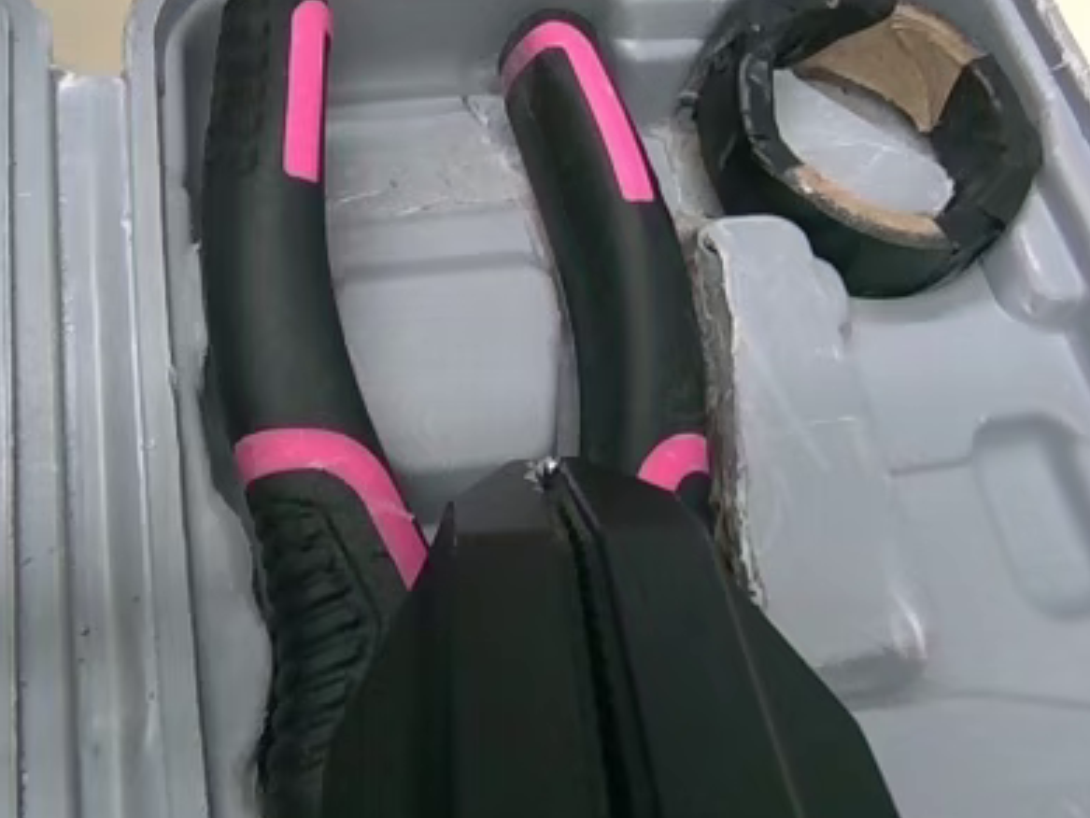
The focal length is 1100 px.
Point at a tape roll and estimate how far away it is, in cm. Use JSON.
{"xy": [847, 32], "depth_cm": 15.0}
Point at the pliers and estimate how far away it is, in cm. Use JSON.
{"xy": [337, 536], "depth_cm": 10.1}
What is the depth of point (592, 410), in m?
0.121
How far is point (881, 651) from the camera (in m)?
0.112
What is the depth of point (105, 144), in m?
0.125
